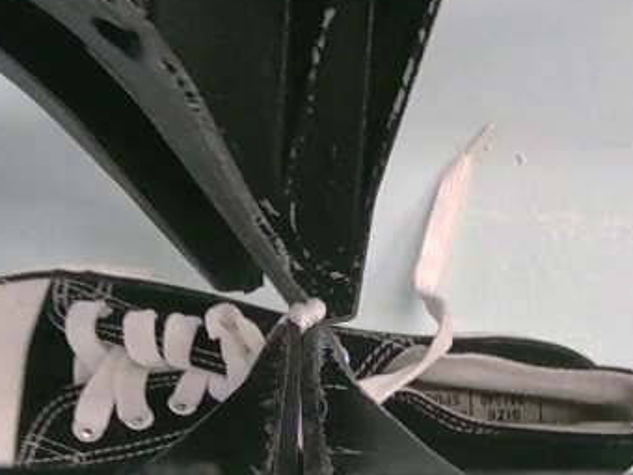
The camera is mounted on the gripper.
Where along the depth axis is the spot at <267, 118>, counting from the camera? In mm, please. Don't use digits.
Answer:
one hundred thirty-nine millimetres
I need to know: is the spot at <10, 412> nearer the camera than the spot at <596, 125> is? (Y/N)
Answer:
Y
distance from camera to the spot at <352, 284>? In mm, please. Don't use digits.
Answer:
one hundred sixty-one millimetres
